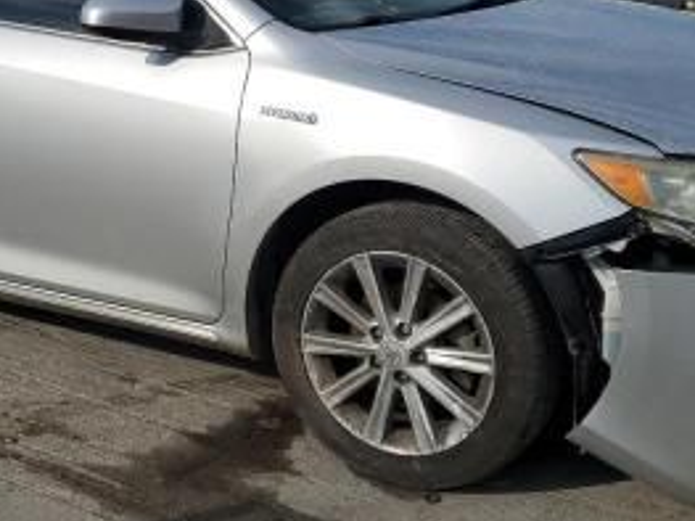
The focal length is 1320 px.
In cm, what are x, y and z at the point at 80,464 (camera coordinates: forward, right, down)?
(349, -71, 54)

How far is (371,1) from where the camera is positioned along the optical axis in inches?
155

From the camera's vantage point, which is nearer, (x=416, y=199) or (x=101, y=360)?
(x=416, y=199)

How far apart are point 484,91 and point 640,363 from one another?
751mm

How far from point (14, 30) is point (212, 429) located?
4.34 feet

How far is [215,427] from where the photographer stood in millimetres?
3764

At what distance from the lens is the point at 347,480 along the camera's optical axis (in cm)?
349

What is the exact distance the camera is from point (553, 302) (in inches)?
123

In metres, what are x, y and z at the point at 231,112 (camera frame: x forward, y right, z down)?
(3.47, -0.31, -0.39)

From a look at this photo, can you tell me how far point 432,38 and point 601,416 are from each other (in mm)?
1160

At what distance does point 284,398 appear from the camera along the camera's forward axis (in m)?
3.99

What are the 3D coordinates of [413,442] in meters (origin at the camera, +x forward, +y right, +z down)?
(3.40, 0.16, 0.46)

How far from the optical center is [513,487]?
11.4 feet

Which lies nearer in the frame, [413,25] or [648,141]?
[648,141]

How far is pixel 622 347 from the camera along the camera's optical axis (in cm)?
309

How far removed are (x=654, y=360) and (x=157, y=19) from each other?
4.96 feet

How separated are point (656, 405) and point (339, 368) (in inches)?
32.7

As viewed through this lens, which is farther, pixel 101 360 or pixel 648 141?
pixel 101 360

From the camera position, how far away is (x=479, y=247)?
3177mm

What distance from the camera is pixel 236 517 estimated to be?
3.26 meters

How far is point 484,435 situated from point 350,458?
1.31 feet
